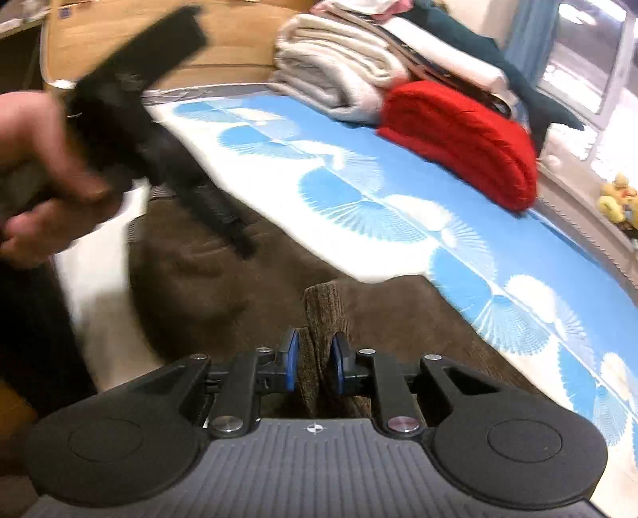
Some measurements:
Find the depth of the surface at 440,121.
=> around 36.4 in
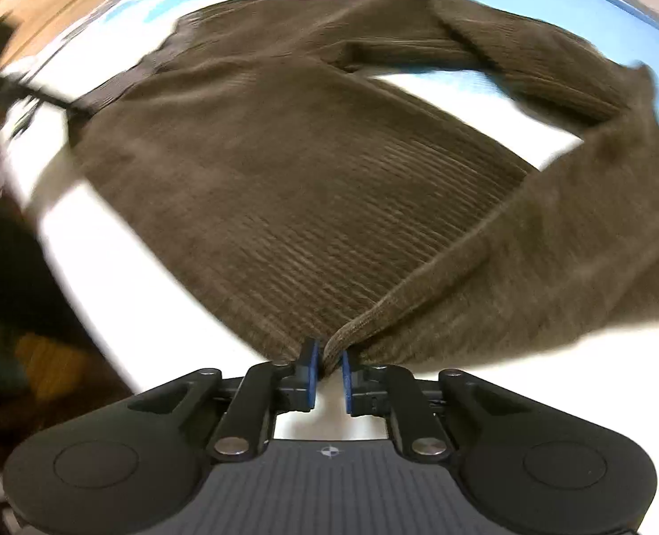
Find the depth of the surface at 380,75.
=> around 10.4 in
